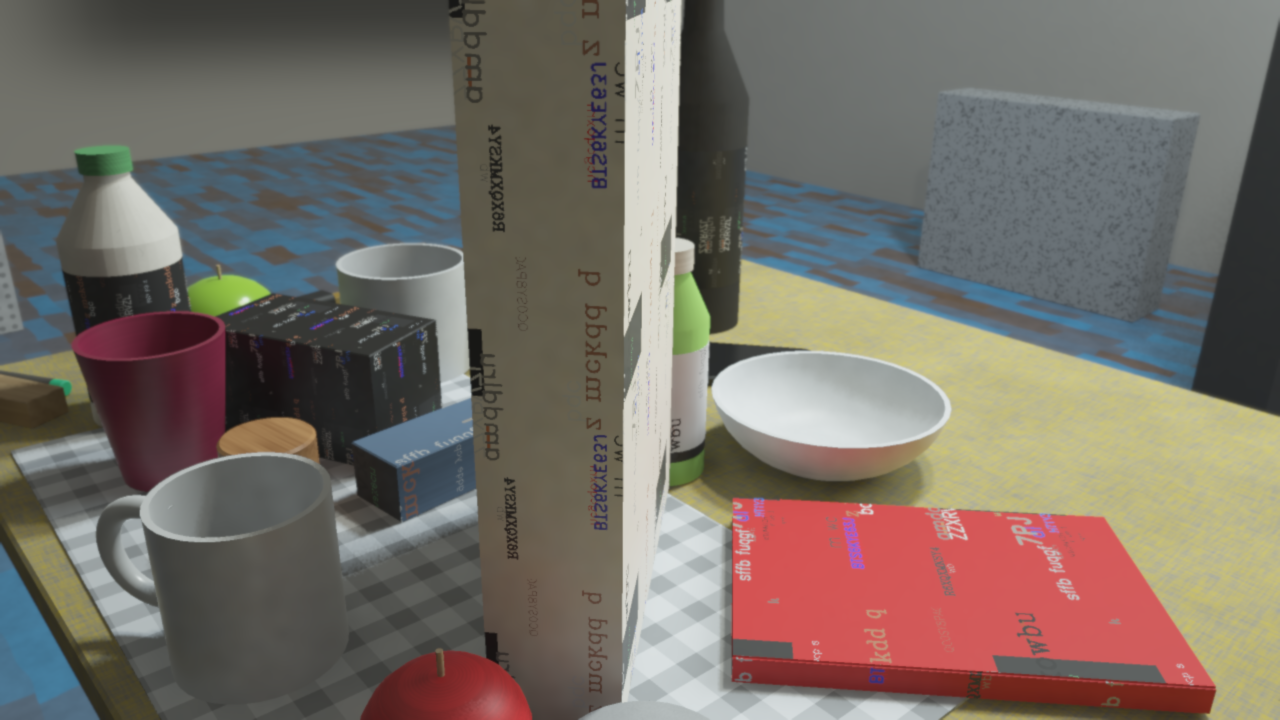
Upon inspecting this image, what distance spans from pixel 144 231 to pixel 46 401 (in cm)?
14.2

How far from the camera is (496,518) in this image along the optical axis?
1.212 feet

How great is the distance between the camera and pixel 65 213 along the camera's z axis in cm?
370.6

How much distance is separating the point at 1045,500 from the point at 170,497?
1.508 feet

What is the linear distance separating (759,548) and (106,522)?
29.8 centimetres

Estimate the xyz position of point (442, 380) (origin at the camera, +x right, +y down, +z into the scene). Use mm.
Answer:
(-142, 15, 720)

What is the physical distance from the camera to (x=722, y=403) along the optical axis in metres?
0.62

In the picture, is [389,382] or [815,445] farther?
[389,382]

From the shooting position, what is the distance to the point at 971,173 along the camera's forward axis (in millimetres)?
2956

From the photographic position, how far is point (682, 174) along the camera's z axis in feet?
2.54

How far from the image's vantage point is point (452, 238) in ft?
11.29

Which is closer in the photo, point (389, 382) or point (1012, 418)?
point (389, 382)

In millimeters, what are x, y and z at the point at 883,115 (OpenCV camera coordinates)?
(964, -968, 3959)

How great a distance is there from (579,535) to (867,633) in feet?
0.49

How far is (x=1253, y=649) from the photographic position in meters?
0.45

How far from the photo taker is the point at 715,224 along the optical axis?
2.585ft
